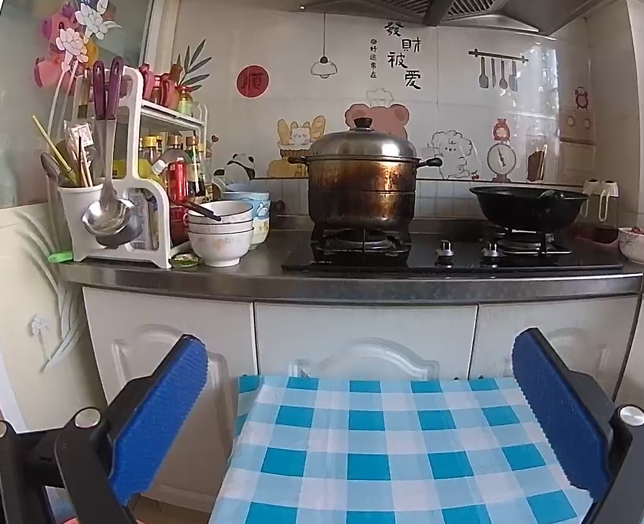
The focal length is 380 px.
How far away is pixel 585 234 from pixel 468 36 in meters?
0.75

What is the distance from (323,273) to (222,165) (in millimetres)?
674

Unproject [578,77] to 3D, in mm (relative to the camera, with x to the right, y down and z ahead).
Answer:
(888, -634, 991)

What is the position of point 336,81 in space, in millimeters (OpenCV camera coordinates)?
(36, -550, 1071)

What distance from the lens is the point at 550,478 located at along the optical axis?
388 mm

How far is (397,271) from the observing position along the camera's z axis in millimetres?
671

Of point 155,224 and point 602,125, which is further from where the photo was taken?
point 602,125

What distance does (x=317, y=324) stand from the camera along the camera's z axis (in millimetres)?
685

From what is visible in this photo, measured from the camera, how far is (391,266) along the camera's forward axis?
701 millimetres

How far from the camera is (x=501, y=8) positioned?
2.925 feet

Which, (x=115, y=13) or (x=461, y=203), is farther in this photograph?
(x=461, y=203)

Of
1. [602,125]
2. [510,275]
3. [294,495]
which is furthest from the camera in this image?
[602,125]

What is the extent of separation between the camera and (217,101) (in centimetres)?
111.4

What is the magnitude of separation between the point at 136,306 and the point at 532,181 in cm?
118.5

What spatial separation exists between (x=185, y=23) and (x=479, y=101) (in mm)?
1020

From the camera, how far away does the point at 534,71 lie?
3.301ft

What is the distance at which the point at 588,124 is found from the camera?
102.5 cm

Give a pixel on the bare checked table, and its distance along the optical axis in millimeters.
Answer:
(396,495), 408 millimeters
